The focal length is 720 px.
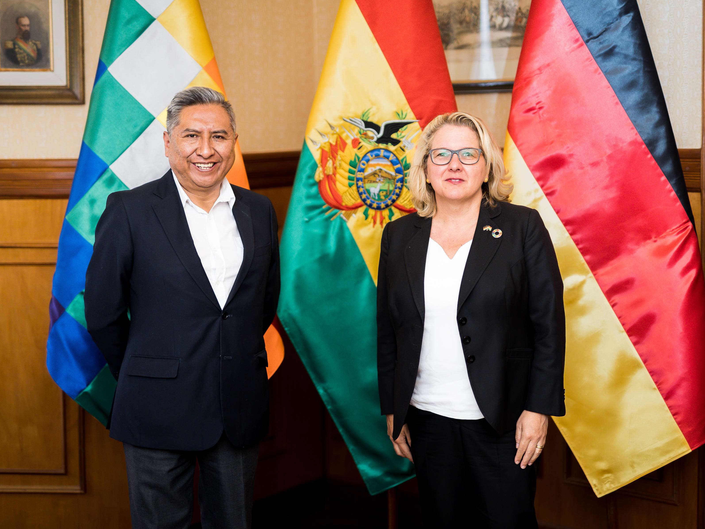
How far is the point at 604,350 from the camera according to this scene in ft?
6.66

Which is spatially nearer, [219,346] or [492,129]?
[219,346]

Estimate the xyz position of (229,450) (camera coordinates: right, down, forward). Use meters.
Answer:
(-0.30, 0.46, 1.77)

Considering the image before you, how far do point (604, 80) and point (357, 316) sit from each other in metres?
0.99

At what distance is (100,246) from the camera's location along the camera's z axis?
1684 mm

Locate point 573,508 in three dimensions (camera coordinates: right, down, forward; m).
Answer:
(0.79, 0.87, 2.56)

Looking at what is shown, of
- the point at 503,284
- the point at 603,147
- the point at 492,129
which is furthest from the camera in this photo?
the point at 492,129

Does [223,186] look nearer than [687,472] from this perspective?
Yes

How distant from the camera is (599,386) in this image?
204 centimetres

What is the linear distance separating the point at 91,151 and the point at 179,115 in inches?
18.5

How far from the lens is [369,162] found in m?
2.20

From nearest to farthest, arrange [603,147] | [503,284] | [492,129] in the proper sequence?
[503,284]
[603,147]
[492,129]

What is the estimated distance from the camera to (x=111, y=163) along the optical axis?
2071 mm

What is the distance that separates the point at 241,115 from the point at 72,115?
1.96 ft

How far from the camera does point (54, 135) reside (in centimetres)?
246

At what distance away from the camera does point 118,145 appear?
2.07 metres

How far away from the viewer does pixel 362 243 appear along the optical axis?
2.24 m

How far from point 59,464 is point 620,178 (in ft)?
6.90

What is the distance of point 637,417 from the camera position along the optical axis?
2013mm

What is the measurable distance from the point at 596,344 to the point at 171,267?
1197 mm

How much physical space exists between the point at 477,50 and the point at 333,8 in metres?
0.69

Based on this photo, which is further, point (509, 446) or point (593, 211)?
point (593, 211)

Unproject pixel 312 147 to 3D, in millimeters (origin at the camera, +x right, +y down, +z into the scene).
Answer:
(-125, -364, 2227)
